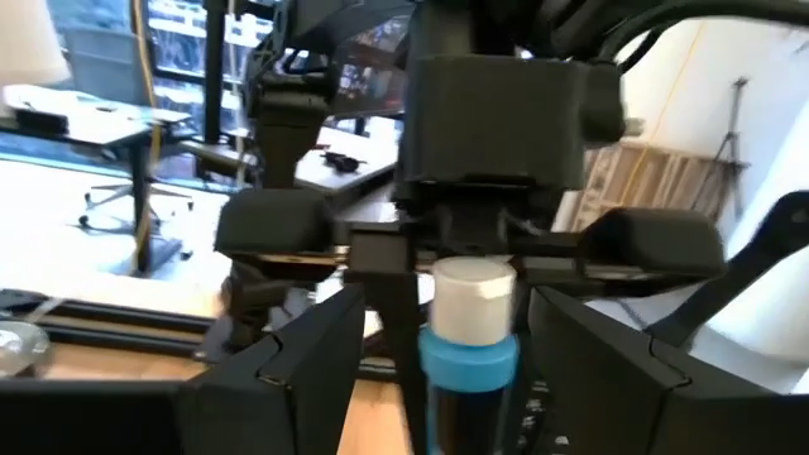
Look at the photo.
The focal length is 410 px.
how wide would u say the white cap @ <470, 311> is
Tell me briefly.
I'd put it at 1.0 in.
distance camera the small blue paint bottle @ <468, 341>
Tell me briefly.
That's 5.1 in.
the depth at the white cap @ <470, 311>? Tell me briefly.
Its depth is about 4.9 in.
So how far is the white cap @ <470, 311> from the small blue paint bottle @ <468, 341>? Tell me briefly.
I'd say 0.4 in.
